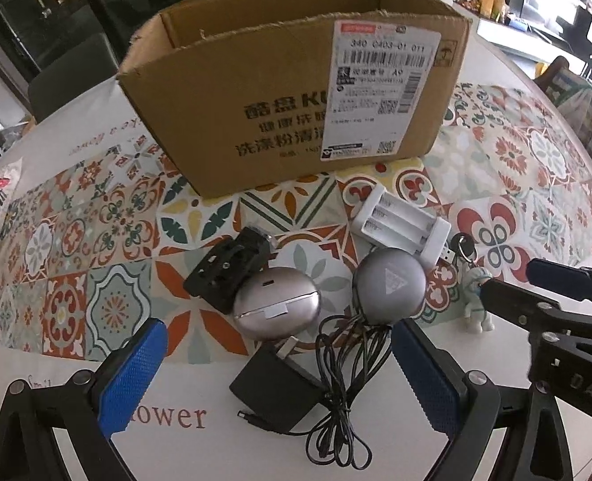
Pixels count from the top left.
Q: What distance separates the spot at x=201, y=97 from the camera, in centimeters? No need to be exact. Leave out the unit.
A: 15
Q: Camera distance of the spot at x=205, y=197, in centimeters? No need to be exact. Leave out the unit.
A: 25
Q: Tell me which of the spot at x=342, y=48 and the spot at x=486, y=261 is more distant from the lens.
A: spot at x=486, y=261
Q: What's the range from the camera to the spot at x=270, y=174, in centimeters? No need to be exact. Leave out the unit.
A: 23
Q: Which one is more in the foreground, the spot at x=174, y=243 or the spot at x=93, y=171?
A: spot at x=174, y=243
